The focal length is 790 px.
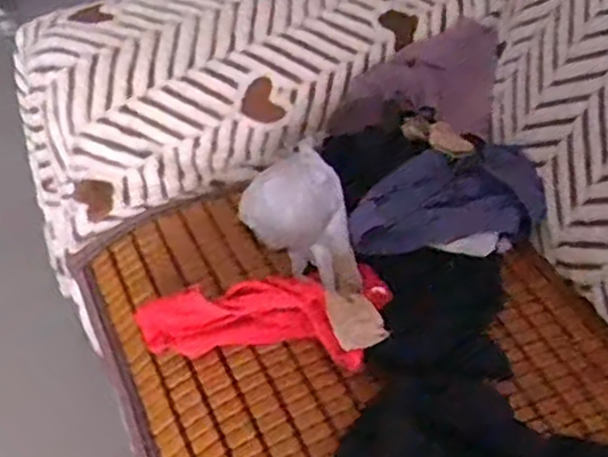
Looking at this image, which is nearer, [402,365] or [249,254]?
[402,365]

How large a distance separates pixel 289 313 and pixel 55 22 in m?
0.57

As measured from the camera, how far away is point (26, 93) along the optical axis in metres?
1.14

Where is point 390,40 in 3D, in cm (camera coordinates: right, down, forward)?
(13.0, -27.9, 118.1)

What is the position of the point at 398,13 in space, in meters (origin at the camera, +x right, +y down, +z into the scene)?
(0.140, -0.316, 1.164)

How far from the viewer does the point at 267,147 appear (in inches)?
44.84

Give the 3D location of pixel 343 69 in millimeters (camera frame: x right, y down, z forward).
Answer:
(58, -230, 1149)

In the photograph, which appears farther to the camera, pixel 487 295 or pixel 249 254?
pixel 249 254

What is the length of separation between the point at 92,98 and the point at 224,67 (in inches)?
7.00

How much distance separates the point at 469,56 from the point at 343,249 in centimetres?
42.1

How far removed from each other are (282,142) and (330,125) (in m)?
0.07

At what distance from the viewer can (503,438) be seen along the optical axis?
0.76 metres

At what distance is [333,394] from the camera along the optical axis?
2.586 feet

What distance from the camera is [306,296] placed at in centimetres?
85.0

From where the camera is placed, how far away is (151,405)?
0.85m

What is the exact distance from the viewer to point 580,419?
2.581 ft

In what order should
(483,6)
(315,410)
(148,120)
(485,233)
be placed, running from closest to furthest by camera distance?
(315,410) → (485,233) → (148,120) → (483,6)

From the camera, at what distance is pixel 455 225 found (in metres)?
0.98

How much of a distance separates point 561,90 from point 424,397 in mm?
452

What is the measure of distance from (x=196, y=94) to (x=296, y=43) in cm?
16.0

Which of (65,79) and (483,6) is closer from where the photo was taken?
(65,79)

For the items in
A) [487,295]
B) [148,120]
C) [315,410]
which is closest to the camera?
[315,410]

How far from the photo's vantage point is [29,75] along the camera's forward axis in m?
1.14
